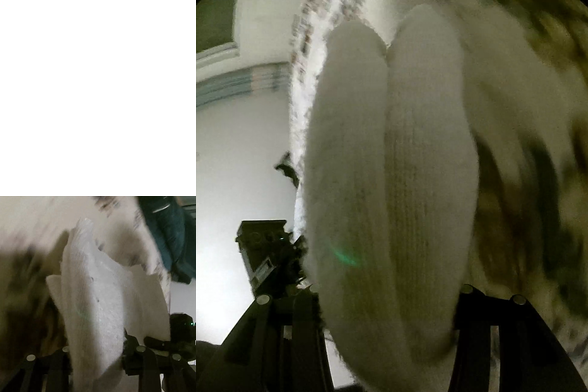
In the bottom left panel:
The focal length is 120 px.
Question: Depth of the floral bedspread at column 23, row 226 from the viewer (centimetres)? Round it. Answer in JSON.
Answer: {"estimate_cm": 13}

Question: The dark teal jacket at column 170, row 230 or the spot at column 2, row 303, farther from camera? Answer in JSON.
Answer: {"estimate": "dark teal jacket at column 170, row 230"}

Question: How far is the spot at column 74, row 224 from where the picture was taken (centimetres)? Round it. Answer in JSON.
Answer: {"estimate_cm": 20}

Question: Depth of the spot at column 27, row 207 from the viewer (centimetres)? Round it. Answer in JSON.
Answer: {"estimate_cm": 13}

